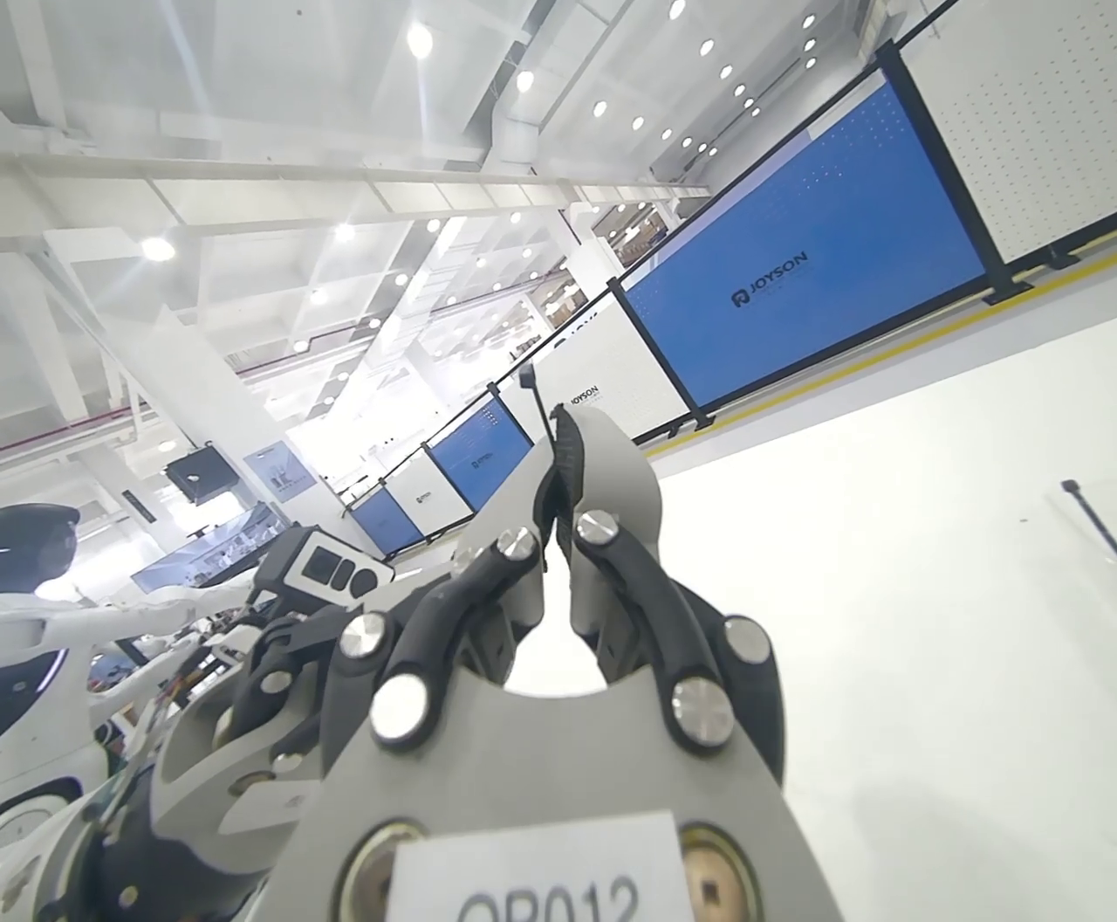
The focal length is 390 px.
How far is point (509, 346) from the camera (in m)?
6.070
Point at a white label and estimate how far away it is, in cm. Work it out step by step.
Position in the image: (618, 869)
Edge pixels: (394, 866), (681, 866)
Span in pixels = 681 - 394 = 287 px
Real span ≈ 3.4 cm
Depth = focal length × real span / span in pixels = 390 × 3.4 / 287 = 4.6 cm
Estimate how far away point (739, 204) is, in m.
1.778
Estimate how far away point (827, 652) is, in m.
0.234
